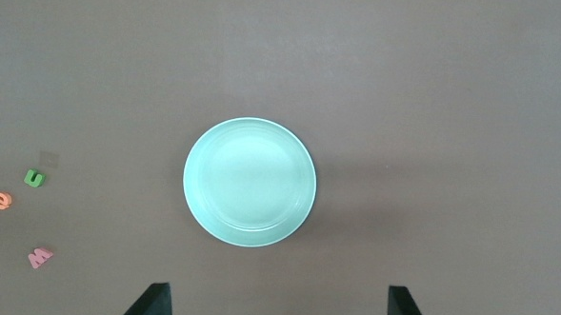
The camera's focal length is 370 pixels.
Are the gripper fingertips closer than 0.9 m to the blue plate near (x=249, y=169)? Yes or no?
Yes
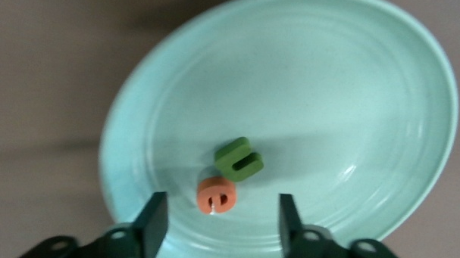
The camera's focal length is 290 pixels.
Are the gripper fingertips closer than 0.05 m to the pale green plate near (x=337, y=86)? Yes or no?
No
